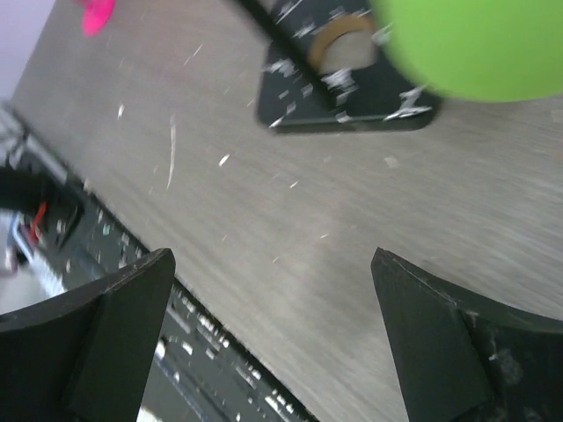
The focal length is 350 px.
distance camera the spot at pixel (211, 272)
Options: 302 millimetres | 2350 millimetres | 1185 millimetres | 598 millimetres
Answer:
302 millimetres
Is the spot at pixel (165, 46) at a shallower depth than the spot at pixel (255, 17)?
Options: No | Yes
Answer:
No
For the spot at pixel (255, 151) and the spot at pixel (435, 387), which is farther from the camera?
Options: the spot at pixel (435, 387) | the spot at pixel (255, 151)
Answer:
the spot at pixel (255, 151)
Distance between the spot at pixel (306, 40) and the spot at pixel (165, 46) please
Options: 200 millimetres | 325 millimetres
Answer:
200 millimetres
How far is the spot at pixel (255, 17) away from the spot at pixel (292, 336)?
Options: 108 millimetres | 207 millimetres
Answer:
207 millimetres
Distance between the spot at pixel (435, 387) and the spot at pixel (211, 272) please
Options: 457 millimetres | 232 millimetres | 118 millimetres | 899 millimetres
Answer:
232 millimetres
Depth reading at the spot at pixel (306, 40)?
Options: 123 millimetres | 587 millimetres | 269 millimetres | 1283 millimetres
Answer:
269 millimetres
